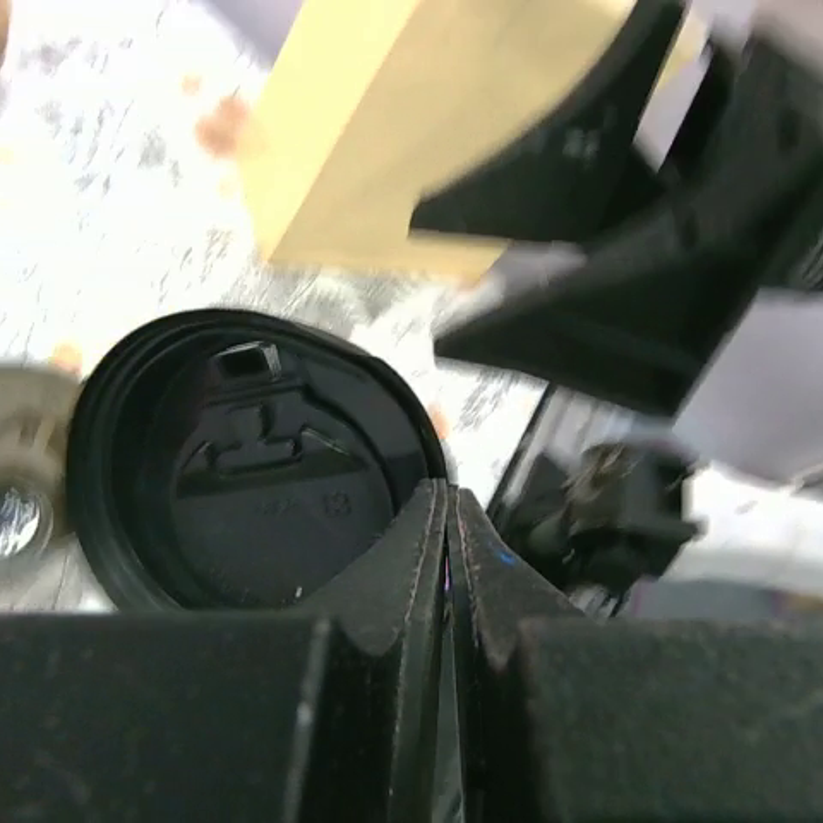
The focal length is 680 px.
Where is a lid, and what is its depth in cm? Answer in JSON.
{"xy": [247, 450], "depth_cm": 16.4}
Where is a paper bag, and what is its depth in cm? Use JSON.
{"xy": [391, 95], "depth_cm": 40.6}
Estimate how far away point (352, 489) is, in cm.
16.4
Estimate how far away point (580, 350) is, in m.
0.209
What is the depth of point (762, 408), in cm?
72.8
